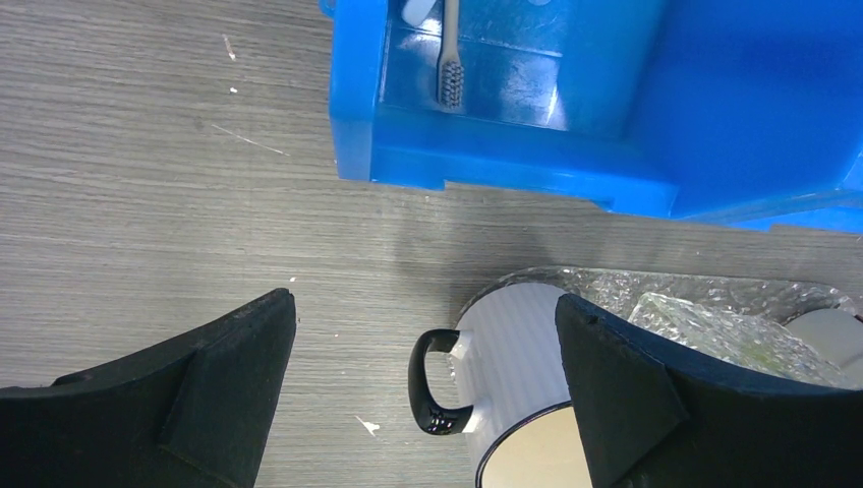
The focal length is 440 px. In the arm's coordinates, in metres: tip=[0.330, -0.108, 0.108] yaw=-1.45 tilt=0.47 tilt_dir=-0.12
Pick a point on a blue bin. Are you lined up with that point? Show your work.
Blue bin: pixel (488, 163)
Spot straight below the gripper: (405, 208)
Offset right in the image ≈ 0.030 m
Offset up in the image ≈ 0.038 m
Image right, in the arm's axes = (cos(yaw), sin(yaw)) = (cos(-1.45), sin(-1.45)) = (0.121, -0.993)
Image up, in the arm's axes = (-sin(yaw), cos(yaw)) = (0.993, 0.121)
Move = offset right × image right + offset up × image up = 0.030 × (0.121, -0.993) + 0.038 × (0.993, 0.121) = (0.041, -0.025) m
New position = tip + move = (0.330, -0.108) + (0.041, -0.025) = (0.371, -0.133) m
Length of the move = √(0.041² + (-0.025)²) = 0.048 m
Lined up (within 0.02 m)? 0.048 ≥ 0.02, so no
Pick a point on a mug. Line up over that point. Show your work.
Mug: pixel (510, 408)
Spot straight below the gripper: (405, 208)
Offset right in the image ≈ 0.036 m
Offset up in the image ≈ -0.057 m
Image right, in the arm's axes = (cos(yaw), sin(yaw)) = (cos(-1.45), sin(-1.45)) = (0.121, -0.993)
Image up, in the arm's axes = (-sin(yaw), cos(yaw)) = (0.993, 0.121)
Move = offset right × image right + offset up × image up = 0.036 × (0.121, -0.993) + (-0.057) × (0.993, 0.121) = (-0.052, -0.043) m
New position = tip + move = (0.330, -0.108) + (-0.052, -0.043) = (0.278, -0.151) m
Length of the move = √((-0.052)² + (-0.043)²) = 0.067 m
Lined up already (within 0.02 m)? 0.067 ≥ 0.02, so no
